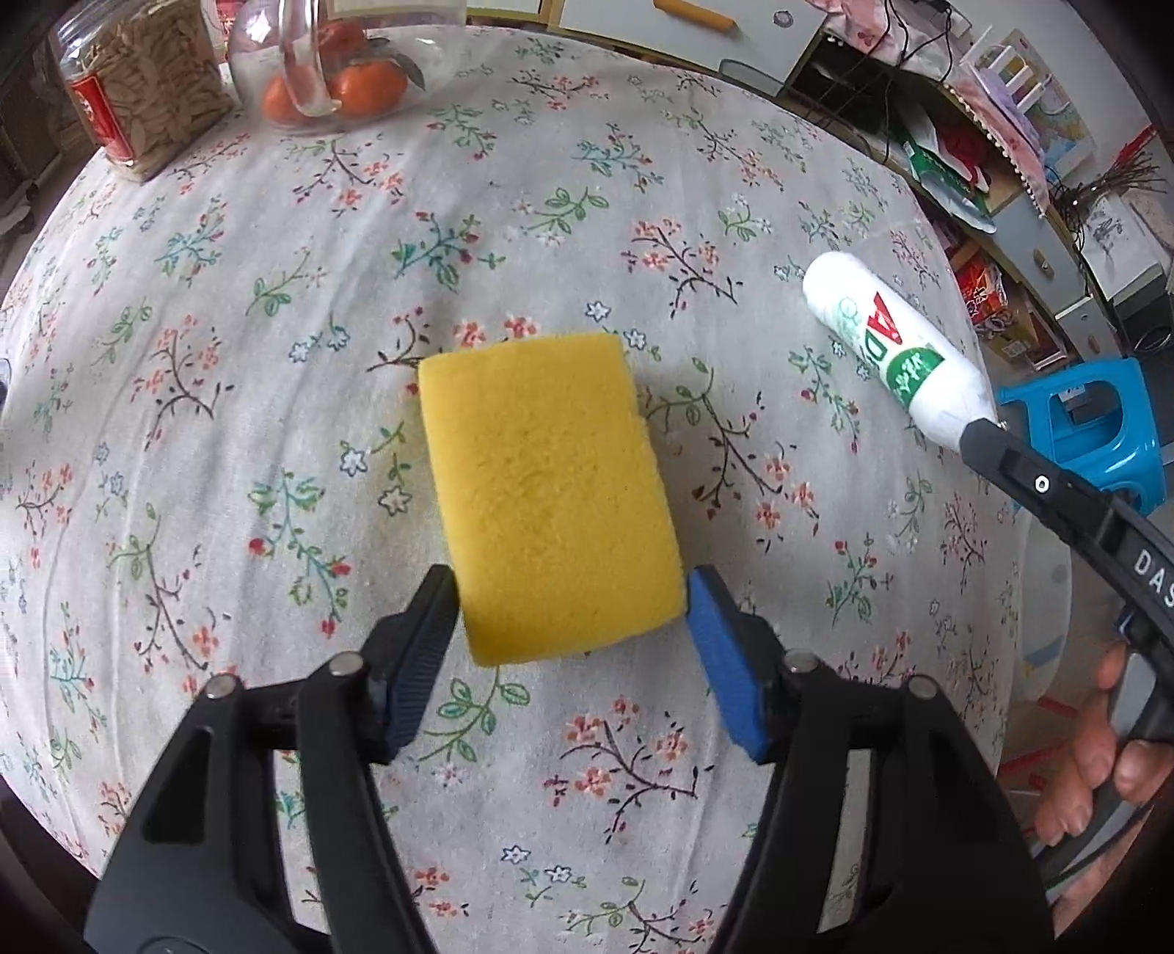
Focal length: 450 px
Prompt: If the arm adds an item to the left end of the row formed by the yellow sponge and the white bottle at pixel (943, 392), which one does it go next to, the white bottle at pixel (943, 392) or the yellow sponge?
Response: The yellow sponge.

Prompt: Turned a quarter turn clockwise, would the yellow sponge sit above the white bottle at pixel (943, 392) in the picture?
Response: Yes.

